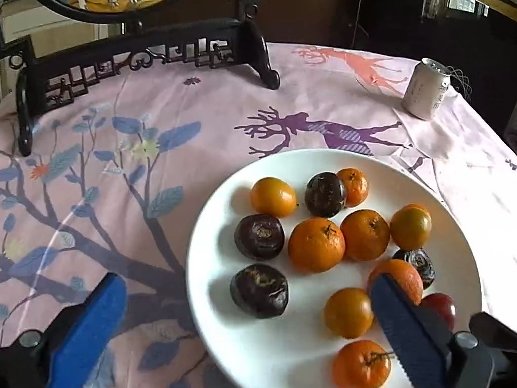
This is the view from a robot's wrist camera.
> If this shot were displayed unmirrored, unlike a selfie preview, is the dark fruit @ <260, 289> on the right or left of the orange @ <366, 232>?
left
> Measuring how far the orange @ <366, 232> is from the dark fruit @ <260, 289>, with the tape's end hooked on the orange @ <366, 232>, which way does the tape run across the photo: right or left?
left
